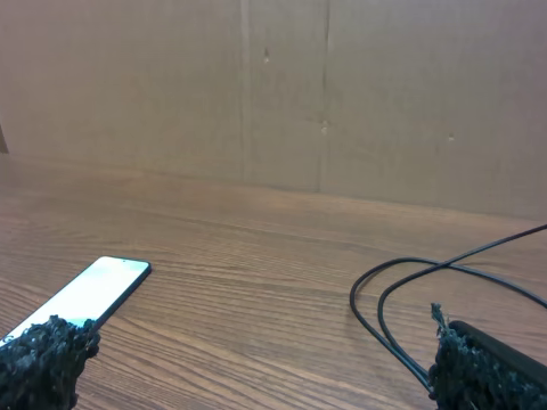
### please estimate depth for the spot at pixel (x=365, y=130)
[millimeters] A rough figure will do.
about 589 millimeters

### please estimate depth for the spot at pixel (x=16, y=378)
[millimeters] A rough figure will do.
about 69 millimeters

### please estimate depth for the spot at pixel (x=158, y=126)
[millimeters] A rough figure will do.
about 721 millimeters

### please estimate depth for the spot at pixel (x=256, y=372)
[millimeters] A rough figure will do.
about 313 millimeters

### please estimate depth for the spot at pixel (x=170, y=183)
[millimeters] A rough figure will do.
about 700 millimeters

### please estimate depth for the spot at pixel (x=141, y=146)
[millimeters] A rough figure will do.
about 752 millimeters

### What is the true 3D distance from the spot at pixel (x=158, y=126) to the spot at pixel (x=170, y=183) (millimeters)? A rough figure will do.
about 119 millimeters

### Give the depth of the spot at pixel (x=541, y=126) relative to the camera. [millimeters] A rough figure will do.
about 507 millimeters

